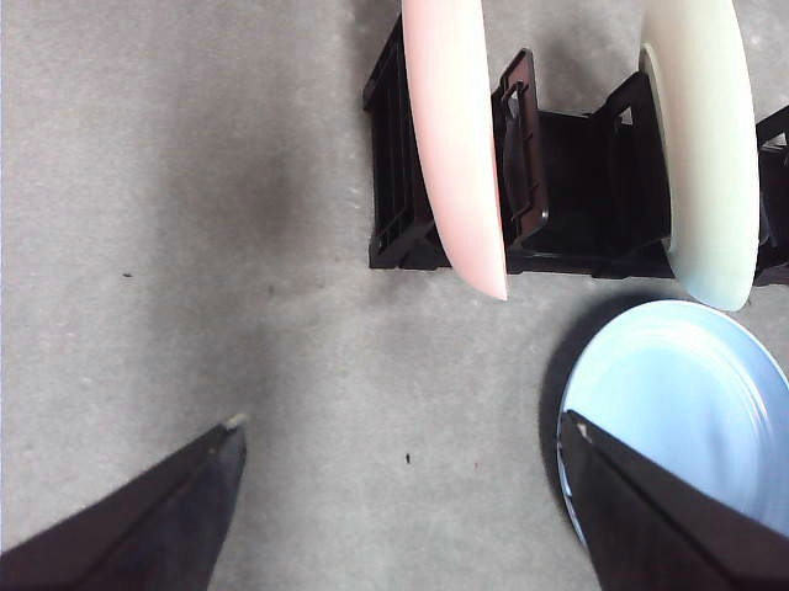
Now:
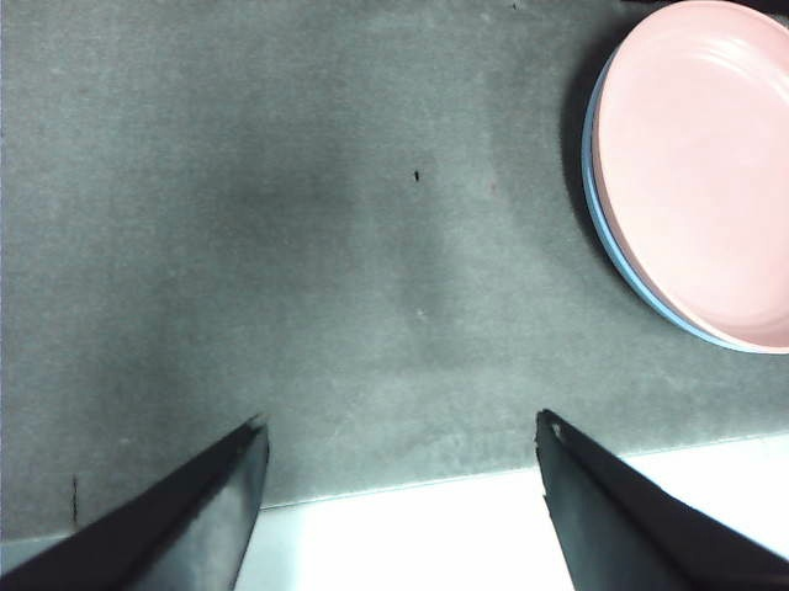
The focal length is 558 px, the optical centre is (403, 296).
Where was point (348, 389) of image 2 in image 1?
out of view
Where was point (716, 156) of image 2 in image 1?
[675, 427]
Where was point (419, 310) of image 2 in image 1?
out of view
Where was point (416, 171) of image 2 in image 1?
[407, 454]
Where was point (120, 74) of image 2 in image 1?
[145, 379]
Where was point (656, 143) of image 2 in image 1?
[622, 418]
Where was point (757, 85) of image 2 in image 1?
[711, 358]
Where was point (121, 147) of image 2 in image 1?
[140, 451]
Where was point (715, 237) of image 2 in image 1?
hidden
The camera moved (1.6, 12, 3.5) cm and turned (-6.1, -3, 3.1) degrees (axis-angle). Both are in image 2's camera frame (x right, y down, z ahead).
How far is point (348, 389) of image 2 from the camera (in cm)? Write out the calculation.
Same point in image 1: out of view, so can't triangulate
Depth by eye ≈ 26.3 cm
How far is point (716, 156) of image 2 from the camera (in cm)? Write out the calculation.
Same point in image 1: (675, 427)
Lens distortion: small
Corrected for the turn = (675, 427) rotated by (6.1, 3, -3.1) degrees = (712, 353)
Shift in y = 353 - 156 = 197 px
Pixels from centre = 353 - 296 = 57 px
Depth = (focal length · move down - pixels from centre · move ahead) / shift = (558 · 12 - 57 · 3.5) / 197 = (6696 - 199.5) / 197 = 6496.5 / 197 = 33.0 cm
